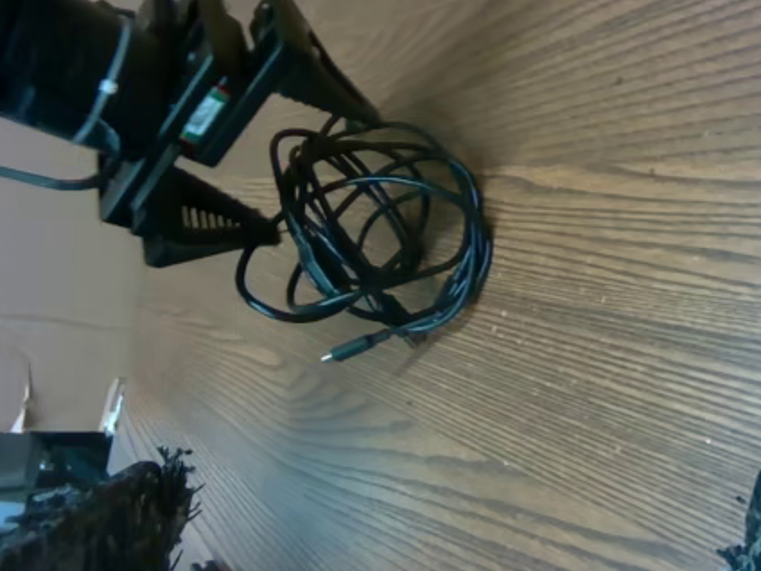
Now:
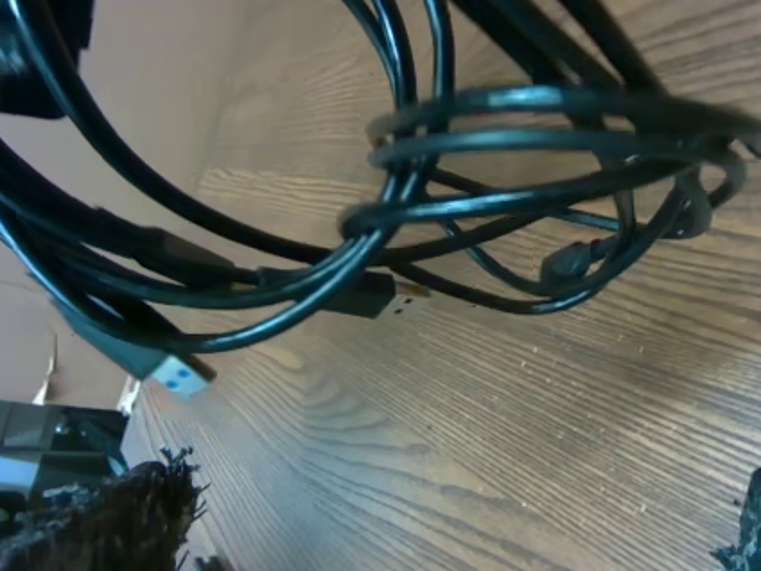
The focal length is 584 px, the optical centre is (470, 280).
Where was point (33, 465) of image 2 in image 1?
[18, 505]
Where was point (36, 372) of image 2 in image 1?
[12, 400]
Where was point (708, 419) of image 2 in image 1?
[670, 356]
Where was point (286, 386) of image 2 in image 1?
[267, 384]
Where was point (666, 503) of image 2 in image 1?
[638, 441]
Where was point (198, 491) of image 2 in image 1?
[192, 491]
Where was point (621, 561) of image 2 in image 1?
[602, 502]
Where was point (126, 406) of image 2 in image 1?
[109, 426]
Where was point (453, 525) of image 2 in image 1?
[440, 493]
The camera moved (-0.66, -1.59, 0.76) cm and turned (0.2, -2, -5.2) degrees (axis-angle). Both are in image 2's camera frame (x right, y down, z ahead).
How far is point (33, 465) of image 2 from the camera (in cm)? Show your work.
Same point in image 1: (18, 505)
Lens distortion: small
Corrected for the turn = (18, 505) rotated by (-0.2, 2, 5.2) degrees = (31, 461)
Parallax in y = 461 - 465 = -4 px, too small to triangulate
Depth ~ 317.3 cm
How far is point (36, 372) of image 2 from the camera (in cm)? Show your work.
Same point in image 1: (12, 400)
Lens distortion: small
Corrected for the turn = (12, 400) rotated by (-0.2, 2, 5.2) degrees = (35, 359)
Parallax in y = 359 - 372 = -13 px
Pixels from centre = 359 - 280 = 79 px
Depth = (focal length * move down - pixels from centre * move ahead) / parallax = (584 * (-1.59) - 79 * 0.76) / (-13) = (-928.56 - 60.04) / (-13) = -988.6 / (-13) = 76.0 cm
